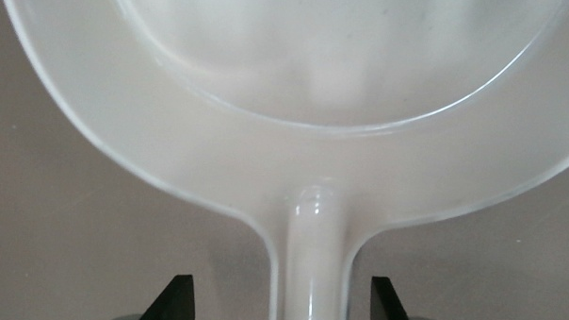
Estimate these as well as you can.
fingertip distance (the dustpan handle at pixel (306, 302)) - 4.0 centimeters.
